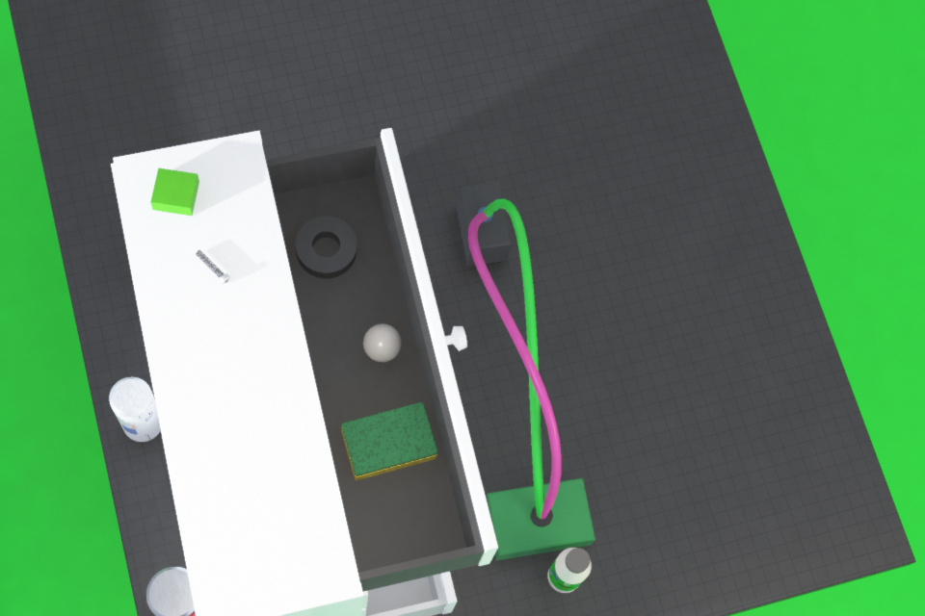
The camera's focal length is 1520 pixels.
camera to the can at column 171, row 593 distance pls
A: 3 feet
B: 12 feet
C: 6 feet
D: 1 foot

C: 6 feet

